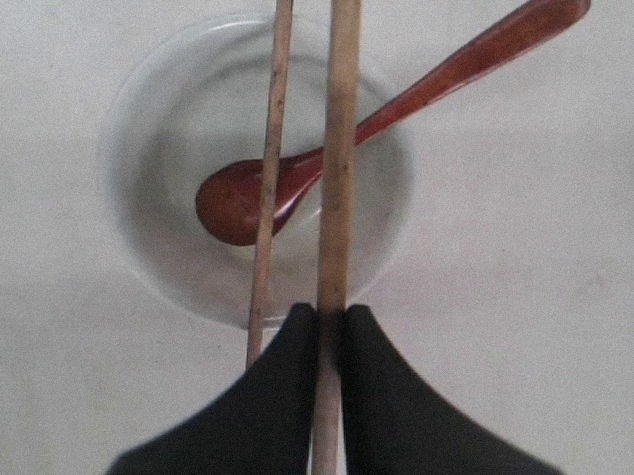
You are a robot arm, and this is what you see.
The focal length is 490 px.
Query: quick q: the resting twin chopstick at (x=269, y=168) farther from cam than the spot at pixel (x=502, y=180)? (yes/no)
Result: no
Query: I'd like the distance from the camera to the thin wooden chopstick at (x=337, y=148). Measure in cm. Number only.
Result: 11.3
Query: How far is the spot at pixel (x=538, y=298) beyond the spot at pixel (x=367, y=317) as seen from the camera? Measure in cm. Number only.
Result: 18.7
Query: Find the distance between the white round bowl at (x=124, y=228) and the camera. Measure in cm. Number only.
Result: 19.1
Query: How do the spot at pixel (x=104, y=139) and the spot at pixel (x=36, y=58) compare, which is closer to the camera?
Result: spot at pixel (x=104, y=139)
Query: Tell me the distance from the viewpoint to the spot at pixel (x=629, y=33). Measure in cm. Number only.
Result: 26.3
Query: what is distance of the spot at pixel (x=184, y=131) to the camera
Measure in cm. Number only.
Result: 22.5
